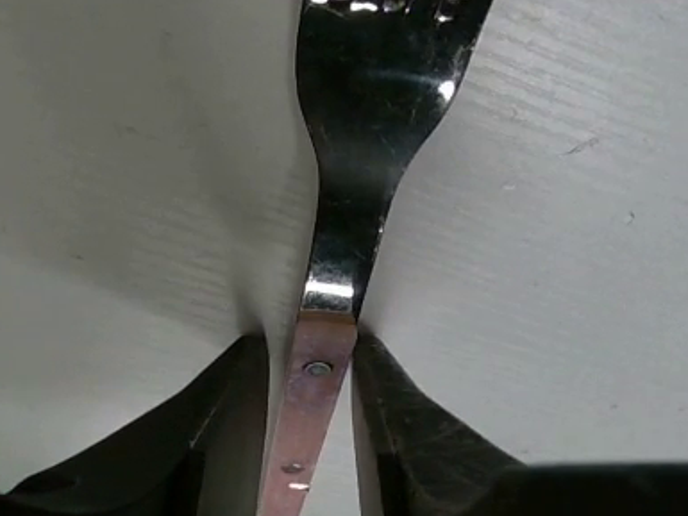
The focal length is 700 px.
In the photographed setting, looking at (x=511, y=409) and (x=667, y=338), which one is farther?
(x=511, y=409)

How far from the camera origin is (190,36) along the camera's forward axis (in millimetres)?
93

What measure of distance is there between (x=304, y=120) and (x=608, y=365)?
0.299ft

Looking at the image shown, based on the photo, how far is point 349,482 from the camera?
7.64 inches

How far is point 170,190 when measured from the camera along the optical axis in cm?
11.3

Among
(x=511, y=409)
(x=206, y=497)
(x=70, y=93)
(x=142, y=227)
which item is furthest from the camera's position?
(x=511, y=409)

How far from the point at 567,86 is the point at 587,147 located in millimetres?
12

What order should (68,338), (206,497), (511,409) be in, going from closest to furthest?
(206,497), (68,338), (511,409)

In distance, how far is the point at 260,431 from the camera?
13.0cm

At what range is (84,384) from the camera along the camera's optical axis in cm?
15.4

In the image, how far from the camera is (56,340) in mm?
142

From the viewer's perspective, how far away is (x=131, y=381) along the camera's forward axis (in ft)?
0.506

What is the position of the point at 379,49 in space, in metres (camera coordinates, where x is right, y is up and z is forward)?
(0.005, 0.027, 0.091)

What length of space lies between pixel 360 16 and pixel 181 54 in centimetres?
2.5

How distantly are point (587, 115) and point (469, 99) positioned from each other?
0.059ft

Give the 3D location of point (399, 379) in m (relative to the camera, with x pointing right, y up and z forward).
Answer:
(0.009, -0.020, 0.112)

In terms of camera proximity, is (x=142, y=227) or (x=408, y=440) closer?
(x=408, y=440)

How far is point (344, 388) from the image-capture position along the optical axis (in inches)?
6.16

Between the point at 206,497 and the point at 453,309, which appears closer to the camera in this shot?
the point at 206,497

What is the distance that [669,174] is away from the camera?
0.112m

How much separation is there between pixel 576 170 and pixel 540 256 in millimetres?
20

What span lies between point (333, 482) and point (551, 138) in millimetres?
124

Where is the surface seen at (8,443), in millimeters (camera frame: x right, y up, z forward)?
(-86, -47, 174)
